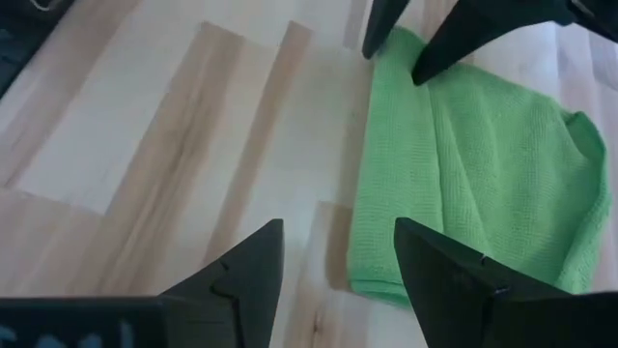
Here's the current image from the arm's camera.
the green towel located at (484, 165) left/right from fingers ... Right by 10 cm.
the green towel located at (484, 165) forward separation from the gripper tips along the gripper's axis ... 9 cm.
